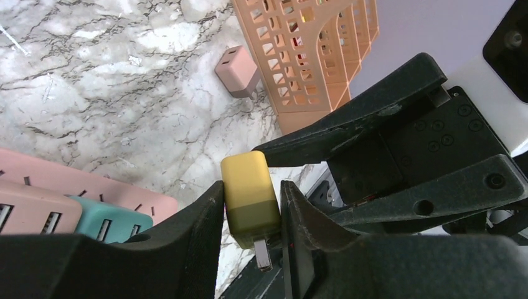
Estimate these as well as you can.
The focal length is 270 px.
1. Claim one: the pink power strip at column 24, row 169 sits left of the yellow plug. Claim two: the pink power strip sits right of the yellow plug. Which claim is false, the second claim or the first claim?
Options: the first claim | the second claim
the second claim
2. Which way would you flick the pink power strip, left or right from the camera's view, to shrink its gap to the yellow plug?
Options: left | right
right
